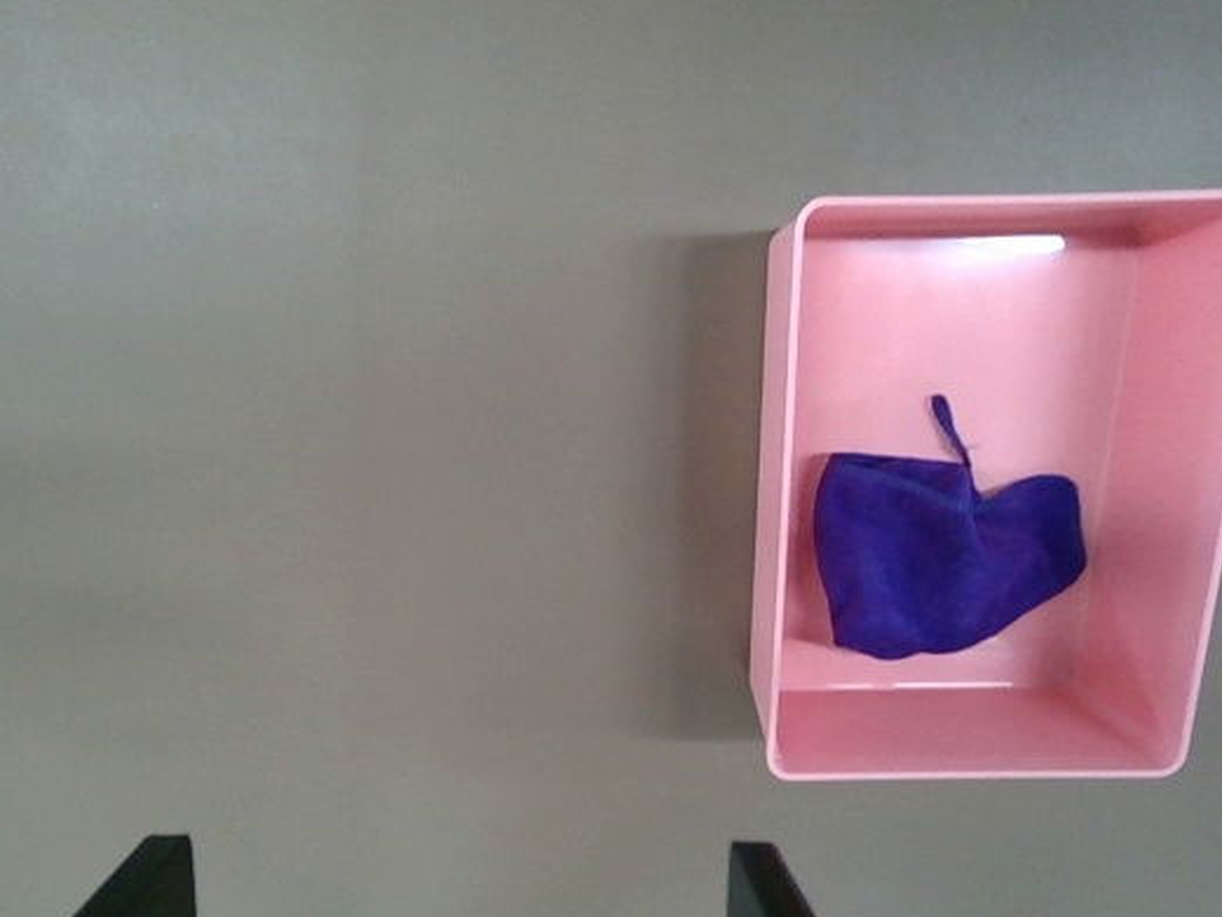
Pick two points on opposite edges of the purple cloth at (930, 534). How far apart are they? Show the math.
True size ≈ 15.3 cm
Opposite edges: (828, 595), (1030, 476)
Apparent size = √((1030 − 828)² + (595 − 476)²) = 234 px
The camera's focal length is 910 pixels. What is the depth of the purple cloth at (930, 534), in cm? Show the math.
Distance = focal length × true size / apparent size = 910 × 15.3 / 234 = 59.5 cm
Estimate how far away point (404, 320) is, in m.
0.559
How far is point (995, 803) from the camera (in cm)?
63.8
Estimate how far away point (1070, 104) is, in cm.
51.9
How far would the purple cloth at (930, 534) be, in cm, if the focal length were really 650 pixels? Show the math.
Distance = focal length × true size / apparent size = 650 × 15.3 / 234 = 42.5 cm
